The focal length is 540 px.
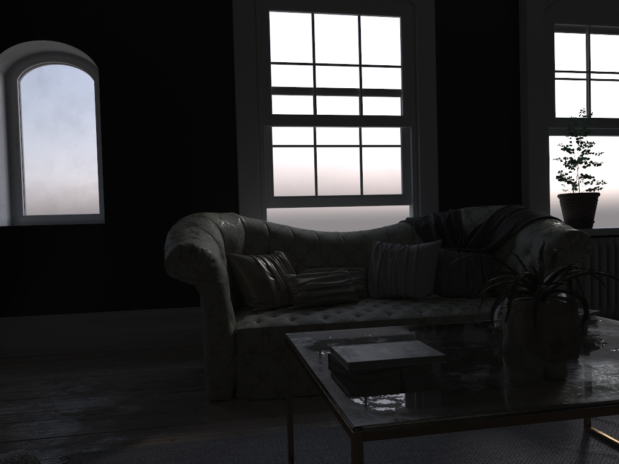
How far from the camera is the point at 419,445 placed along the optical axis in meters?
2.43

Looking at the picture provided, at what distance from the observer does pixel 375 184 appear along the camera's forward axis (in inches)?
196

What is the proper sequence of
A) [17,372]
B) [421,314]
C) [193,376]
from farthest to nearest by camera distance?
[17,372]
[193,376]
[421,314]

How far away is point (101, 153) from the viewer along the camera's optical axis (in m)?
4.82

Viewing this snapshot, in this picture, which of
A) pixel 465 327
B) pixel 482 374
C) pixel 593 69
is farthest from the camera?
pixel 593 69

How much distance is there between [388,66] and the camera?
4906 mm

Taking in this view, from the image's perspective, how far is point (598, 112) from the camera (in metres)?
5.33

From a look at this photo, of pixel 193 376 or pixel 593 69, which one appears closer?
pixel 193 376

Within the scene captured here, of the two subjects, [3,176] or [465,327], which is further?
[3,176]

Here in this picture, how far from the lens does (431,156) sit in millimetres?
4955

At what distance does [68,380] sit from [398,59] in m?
3.82

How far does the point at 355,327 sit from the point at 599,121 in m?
3.70

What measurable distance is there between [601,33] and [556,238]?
2.99 m

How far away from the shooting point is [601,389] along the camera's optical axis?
141cm

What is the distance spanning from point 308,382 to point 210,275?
2.84 ft

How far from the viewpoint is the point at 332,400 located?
140 cm

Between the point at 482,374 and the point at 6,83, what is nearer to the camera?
the point at 482,374

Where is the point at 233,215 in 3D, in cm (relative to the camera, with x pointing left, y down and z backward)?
(58, -20, -404)

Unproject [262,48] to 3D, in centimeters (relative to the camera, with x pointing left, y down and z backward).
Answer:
(41, -169, -466)

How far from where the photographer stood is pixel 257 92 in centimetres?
469

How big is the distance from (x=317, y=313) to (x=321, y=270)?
2.30 ft

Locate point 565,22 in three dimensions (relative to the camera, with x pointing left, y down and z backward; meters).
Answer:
(-2.49, -2.14, -5.20)

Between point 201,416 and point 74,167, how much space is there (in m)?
2.95
